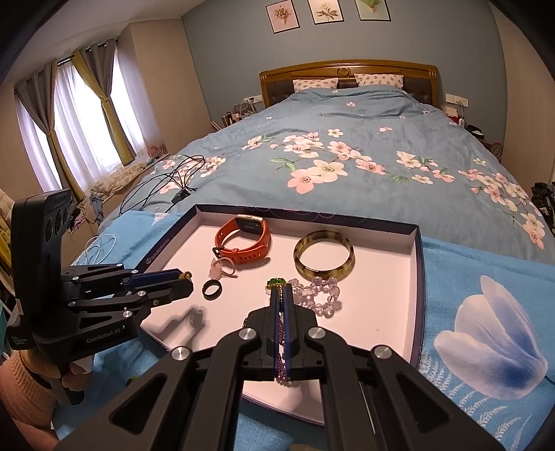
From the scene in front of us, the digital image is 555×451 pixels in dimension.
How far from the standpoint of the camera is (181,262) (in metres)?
0.259

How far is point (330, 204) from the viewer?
40.1cm

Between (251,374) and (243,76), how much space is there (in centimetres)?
270.1

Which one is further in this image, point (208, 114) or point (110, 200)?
point (208, 114)

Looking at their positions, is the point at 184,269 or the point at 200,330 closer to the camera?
the point at 200,330

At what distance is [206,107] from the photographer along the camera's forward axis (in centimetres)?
238.1

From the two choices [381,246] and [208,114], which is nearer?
[381,246]

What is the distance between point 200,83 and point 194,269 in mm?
2993

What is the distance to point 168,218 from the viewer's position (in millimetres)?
348

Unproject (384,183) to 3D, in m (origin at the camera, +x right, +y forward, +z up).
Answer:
(0.238, 0.428, 0.130)

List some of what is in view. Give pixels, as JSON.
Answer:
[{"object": "black ring", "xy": [212, 289]}]

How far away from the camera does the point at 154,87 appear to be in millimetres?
1635

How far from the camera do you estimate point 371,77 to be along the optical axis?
50.28 inches

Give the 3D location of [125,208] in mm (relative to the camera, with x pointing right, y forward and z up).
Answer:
(-685, 764, 142)

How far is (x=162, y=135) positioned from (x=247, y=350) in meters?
2.653

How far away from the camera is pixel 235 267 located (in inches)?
8.94

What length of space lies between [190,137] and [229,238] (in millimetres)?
2669

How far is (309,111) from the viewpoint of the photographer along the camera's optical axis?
3.436 ft
